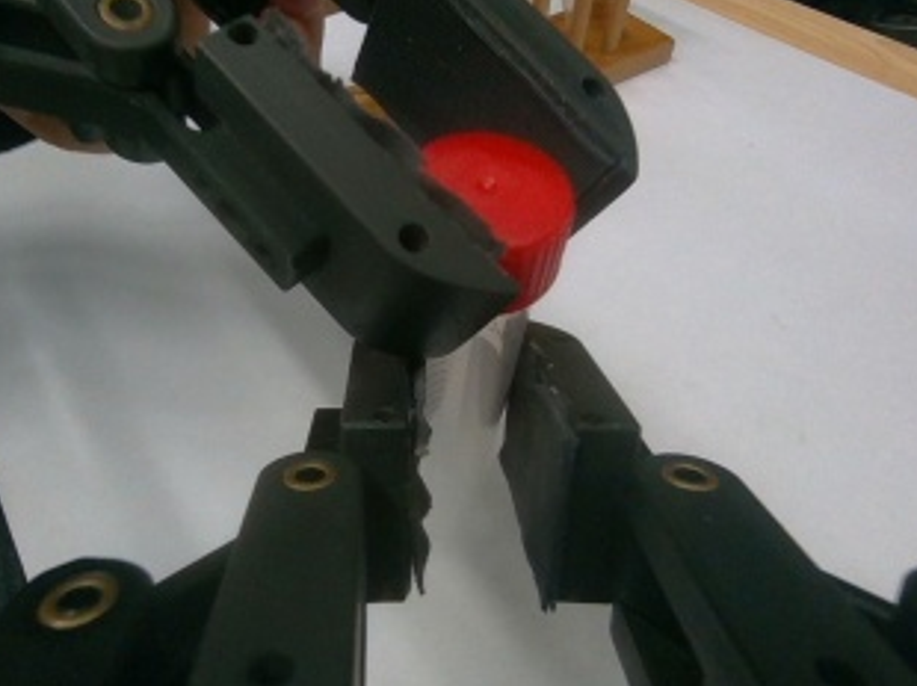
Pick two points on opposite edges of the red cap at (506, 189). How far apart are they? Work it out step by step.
Physical size ≈ 2.0 cm
Opposite edges: (474, 134), (556, 271)
Size in the image = √((556 - 474)² + (271 - 134)²) = 160 px
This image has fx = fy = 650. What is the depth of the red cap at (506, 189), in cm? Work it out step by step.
Distance from the camera = focal length · physical size / size in the image = 650 · 2.0 / 160 = 8.1 cm
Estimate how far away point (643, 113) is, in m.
0.367
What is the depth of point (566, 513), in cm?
7.8
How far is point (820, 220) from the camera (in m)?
0.309
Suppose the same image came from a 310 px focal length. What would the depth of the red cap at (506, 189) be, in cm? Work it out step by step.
Distance from the camera = focal length · physical size / size in the image = 310 · 2.0 / 160 = 3.9 cm
